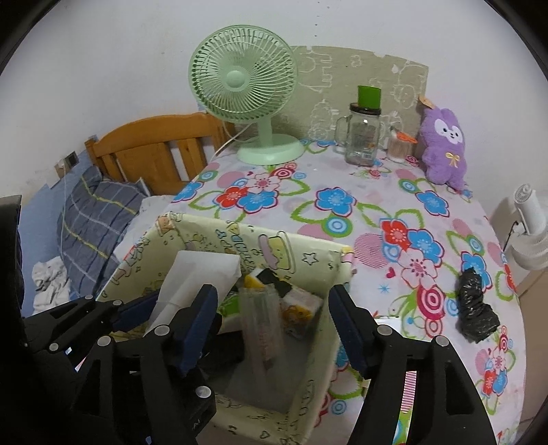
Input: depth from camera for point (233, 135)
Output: Approximately 60.2 centimetres
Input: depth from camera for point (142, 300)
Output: Approximately 11.9 centimetres
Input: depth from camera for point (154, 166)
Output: Approximately 75.8 centimetres
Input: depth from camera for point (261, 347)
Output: Approximately 14.2 centimetres
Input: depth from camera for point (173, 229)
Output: Approximately 21.1 centimetres
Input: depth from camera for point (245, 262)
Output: Approximately 20.8 centimetres
